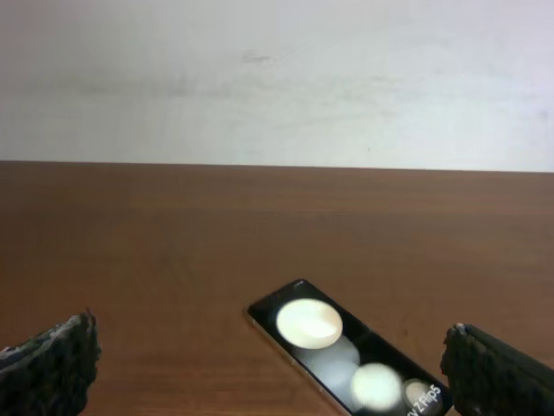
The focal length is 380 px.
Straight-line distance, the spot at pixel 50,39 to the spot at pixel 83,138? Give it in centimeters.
About 14.7 cm.
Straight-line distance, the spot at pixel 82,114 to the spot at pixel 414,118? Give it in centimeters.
About 52.3 cm.
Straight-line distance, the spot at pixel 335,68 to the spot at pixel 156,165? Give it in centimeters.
About 32.3 cm.
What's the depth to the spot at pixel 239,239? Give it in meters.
About 0.439 m.
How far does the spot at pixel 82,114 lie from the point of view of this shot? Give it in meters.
About 0.590 m.
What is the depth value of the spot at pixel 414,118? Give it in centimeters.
About 58.5 cm.
